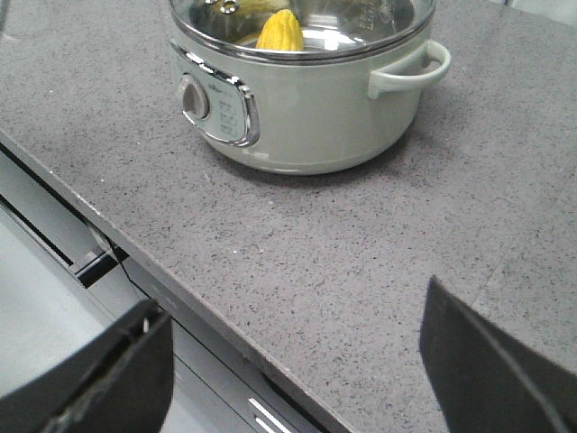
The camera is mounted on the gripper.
Prompt: Tell me whether the pot @ 319,108 is above or below the gripper axis in the wrist view, and how far. Roughly is fine.
Response: The pot @ 319,108 is 19 millimetres up.

Prompt: how much distance between gripper fingers and the corn @ 281,33
Roughly is fine.
Response: Estimated at 380 millimetres.

Prompt: Distance of the pot @ 319,108 from the lens? Roughly is fine.
Response: Approximately 354 millimetres.

Prompt: Is the pot @ 319,108 positioned to the left or right of the gripper in this frame?
Response: Right for the pot @ 319,108.

